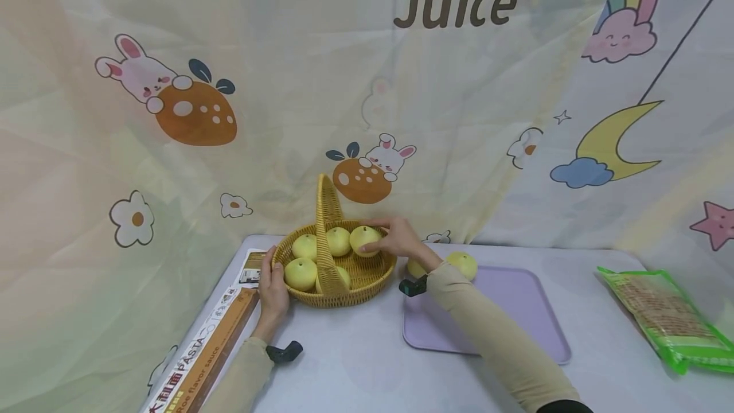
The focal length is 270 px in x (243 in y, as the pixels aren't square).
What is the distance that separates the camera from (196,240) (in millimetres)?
538

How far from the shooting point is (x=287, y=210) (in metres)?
0.666

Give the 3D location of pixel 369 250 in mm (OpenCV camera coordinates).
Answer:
(10, 104, 556)

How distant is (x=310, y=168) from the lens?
1.877 ft

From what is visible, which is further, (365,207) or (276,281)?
(365,207)

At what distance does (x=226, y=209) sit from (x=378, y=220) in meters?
0.367

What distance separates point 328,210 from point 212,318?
33.8 cm

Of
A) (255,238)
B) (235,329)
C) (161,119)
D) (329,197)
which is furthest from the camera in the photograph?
(255,238)

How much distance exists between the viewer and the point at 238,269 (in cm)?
63.7

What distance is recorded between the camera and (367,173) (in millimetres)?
548

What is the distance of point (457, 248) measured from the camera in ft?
2.251

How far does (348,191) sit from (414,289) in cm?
27.3

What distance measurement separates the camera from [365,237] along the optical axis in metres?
0.568

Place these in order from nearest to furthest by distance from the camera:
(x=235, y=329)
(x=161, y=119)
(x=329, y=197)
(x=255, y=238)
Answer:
(x=161, y=119) → (x=235, y=329) → (x=329, y=197) → (x=255, y=238)

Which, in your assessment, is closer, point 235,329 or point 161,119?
point 161,119

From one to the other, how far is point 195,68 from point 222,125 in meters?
0.106

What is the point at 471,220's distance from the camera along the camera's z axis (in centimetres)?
65.8

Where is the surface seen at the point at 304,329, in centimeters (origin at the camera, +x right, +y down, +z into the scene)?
(-12.1, 27.5, 53.5)

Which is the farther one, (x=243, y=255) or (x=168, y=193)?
(x=243, y=255)

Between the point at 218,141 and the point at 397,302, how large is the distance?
513mm

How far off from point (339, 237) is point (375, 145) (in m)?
0.255

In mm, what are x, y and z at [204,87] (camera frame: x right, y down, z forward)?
(-269, -220, 448)

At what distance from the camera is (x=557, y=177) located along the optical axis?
0.545 metres
